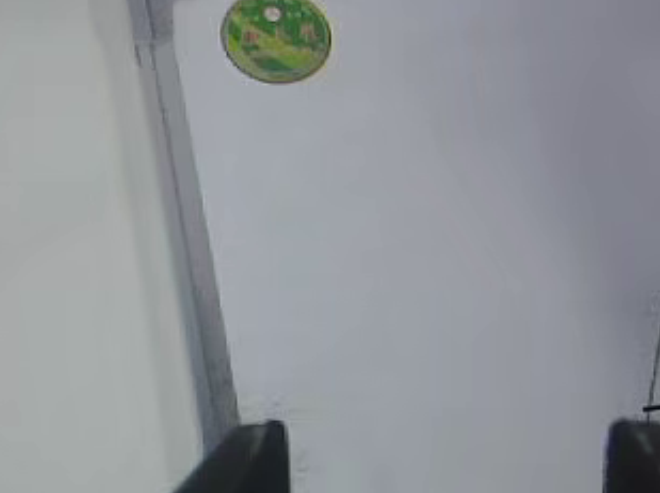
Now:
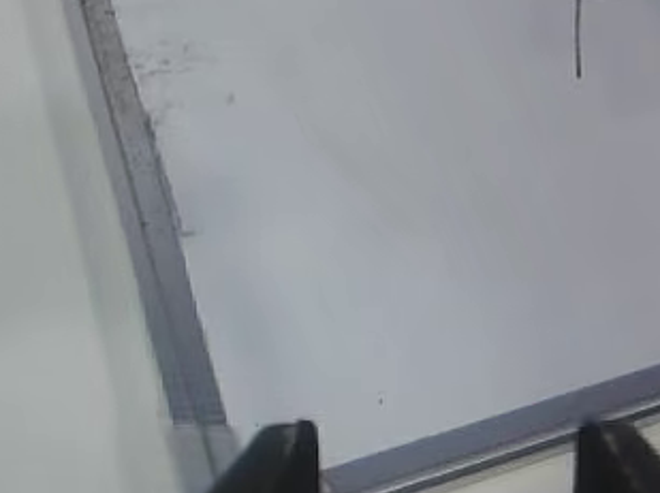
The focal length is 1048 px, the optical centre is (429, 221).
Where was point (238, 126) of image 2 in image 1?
out of view
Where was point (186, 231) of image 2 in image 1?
out of view
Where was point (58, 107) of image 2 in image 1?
out of view
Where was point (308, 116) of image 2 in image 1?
out of view
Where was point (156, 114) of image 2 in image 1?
out of view
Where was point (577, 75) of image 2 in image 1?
out of view
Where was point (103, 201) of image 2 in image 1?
out of view
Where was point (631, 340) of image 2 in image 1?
out of view
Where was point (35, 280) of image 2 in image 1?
out of view
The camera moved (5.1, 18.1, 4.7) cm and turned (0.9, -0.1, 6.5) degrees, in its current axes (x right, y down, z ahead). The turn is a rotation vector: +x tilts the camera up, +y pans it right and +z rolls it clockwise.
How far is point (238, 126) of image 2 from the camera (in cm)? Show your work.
Same point in image 1: out of view, so can't triangulate
Depth ~ 39.3 cm
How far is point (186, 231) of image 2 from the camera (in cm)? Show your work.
Same point in image 1: out of view, so can't triangulate
Depth ~ 37.3 cm
